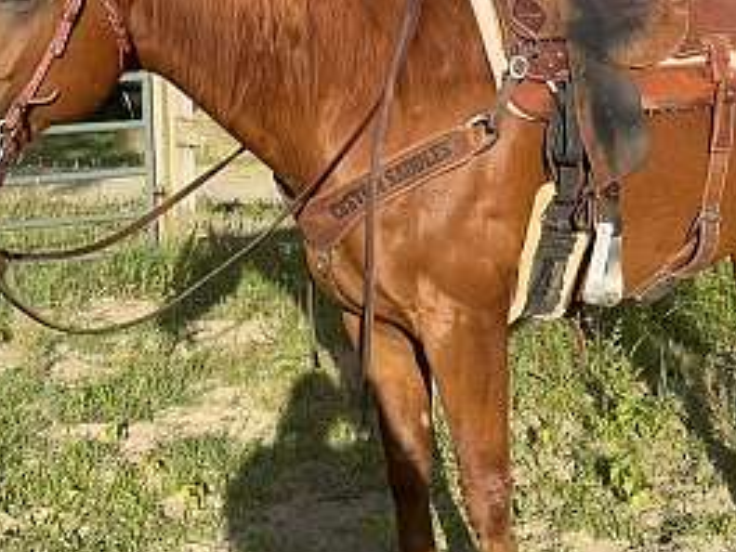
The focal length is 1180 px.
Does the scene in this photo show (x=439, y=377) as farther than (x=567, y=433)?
No

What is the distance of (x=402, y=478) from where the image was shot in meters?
3.47

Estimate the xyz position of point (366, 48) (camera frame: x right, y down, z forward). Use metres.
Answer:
(0.00, -0.57, 2.93)

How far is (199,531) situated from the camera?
4.16 m

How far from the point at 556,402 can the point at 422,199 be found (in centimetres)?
225

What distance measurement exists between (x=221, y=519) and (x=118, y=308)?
2327mm

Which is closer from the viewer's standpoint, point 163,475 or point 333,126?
point 333,126

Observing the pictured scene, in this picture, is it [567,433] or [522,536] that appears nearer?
[522,536]

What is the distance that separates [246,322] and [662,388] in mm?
2128

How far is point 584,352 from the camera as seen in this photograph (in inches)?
205

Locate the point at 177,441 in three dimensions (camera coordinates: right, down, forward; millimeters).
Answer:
(-760, 656, 4816)

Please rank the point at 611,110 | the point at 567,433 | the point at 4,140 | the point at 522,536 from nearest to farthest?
the point at 4,140, the point at 611,110, the point at 522,536, the point at 567,433

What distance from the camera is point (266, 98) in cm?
291

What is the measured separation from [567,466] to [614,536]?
20.8 inches

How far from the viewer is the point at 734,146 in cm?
346

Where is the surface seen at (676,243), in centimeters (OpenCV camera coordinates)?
(91, -10, 348)

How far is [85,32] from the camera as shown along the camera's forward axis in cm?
262

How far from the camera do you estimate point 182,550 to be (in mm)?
4035

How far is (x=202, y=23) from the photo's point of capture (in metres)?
2.77

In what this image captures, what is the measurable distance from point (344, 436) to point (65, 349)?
174cm

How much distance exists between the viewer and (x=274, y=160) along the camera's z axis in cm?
301

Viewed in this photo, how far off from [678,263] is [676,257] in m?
0.03

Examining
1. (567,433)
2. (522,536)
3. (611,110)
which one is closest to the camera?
(611,110)
